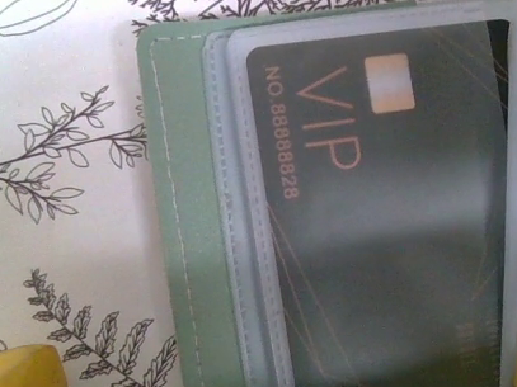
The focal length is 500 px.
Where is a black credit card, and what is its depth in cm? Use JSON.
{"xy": [380, 126], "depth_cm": 9.4}
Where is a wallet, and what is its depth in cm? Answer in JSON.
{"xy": [412, 192], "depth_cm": 9.3}
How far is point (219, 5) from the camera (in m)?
0.11
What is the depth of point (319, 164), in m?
0.09
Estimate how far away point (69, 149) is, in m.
0.10
